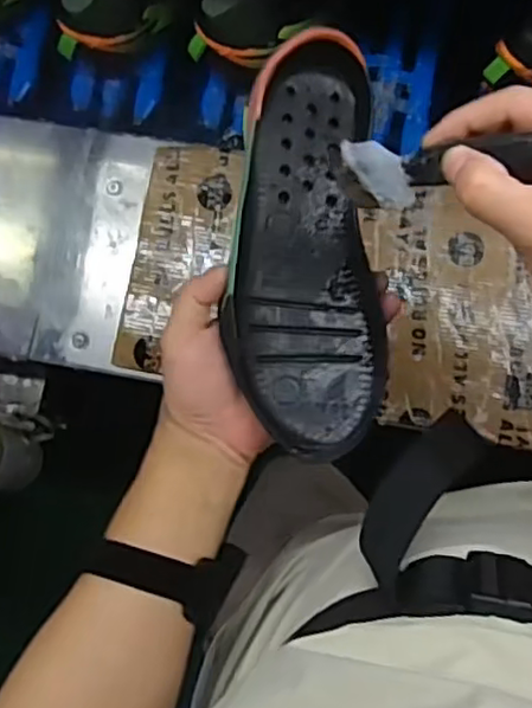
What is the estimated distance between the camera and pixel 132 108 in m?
0.74

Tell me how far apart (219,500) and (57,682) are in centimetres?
12.8

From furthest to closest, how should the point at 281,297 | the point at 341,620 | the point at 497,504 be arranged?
the point at 281,297 > the point at 497,504 > the point at 341,620

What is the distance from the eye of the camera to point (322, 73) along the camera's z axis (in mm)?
478

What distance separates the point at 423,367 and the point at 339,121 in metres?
0.27

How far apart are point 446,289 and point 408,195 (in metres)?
0.32

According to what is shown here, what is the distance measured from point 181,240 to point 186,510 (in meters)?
0.31

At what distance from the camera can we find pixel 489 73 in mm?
632

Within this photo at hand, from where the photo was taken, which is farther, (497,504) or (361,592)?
(497,504)

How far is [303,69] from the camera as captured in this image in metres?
0.48

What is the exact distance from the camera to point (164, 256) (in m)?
0.70

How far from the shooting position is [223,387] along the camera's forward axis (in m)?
0.47

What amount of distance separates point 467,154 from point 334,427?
0.660 ft

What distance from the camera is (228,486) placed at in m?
0.47

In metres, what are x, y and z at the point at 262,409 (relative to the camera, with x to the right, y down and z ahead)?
(-0.001, 0.032, 0.462)

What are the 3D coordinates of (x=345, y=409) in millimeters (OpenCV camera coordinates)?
(50, 33, 468)

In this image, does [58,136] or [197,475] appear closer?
[197,475]

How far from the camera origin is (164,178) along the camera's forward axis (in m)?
0.70

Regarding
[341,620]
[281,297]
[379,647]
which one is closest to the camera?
[379,647]

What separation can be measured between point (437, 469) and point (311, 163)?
0.684 ft

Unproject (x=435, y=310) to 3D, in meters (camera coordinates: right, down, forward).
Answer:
(0.155, -0.041, 0.674)

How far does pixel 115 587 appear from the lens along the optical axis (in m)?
0.44

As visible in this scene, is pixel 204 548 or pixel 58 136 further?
pixel 58 136
